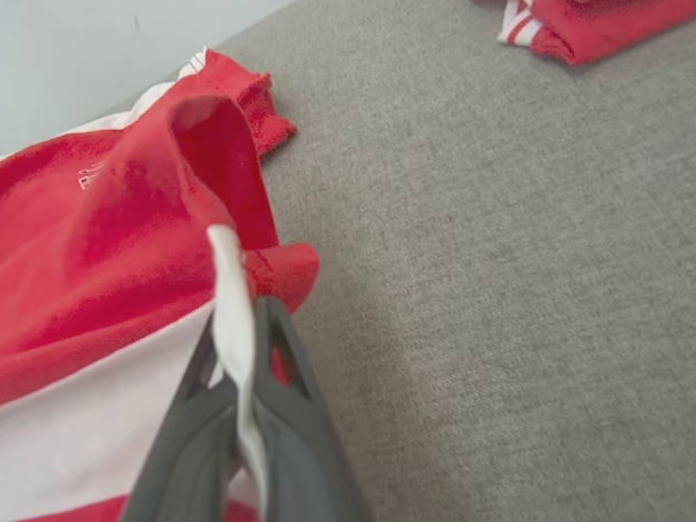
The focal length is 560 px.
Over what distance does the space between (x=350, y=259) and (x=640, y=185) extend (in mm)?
85

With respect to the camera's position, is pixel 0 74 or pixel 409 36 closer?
pixel 409 36

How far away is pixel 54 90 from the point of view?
57.9 centimetres

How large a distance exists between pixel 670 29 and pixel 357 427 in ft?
0.544

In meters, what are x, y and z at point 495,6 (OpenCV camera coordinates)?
(0.061, -0.108, 0.253)

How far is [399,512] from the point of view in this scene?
134 millimetres

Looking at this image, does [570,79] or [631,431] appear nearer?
[631,431]

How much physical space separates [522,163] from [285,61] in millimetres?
167

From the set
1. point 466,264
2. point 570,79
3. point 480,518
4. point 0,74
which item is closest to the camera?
point 480,518

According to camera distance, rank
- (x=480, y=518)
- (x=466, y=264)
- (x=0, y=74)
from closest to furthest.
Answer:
(x=480, y=518), (x=466, y=264), (x=0, y=74)

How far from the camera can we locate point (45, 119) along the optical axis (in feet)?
1.960

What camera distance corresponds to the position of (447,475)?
5.35 inches

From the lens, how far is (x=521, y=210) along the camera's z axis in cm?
17.5

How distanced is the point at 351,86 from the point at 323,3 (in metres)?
0.120

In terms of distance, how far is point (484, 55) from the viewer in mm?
231

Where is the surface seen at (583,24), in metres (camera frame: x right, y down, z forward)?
(0.076, -0.077, 0.197)

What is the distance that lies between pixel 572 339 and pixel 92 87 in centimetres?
58.9

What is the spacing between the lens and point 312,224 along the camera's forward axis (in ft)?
0.671

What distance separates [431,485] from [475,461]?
0.012 m

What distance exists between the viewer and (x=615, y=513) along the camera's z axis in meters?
0.120

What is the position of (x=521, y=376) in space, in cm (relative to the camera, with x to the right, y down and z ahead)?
(4.3, 2.9, 14.4)

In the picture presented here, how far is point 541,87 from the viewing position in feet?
0.677
